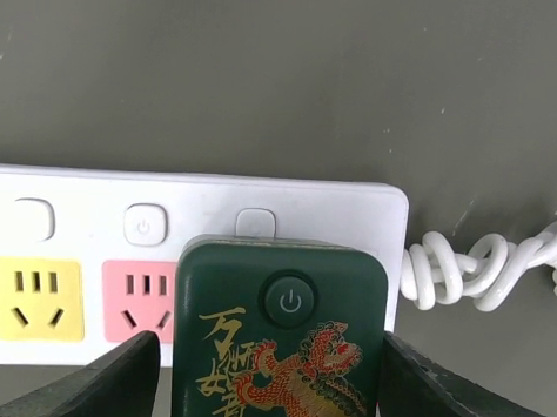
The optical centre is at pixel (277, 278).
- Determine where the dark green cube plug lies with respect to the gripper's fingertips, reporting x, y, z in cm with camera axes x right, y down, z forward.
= [0.4, -0.4, -2.4]
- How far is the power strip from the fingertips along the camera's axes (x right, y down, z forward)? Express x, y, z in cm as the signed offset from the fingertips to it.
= [-8.6, -2.5, 2.2]
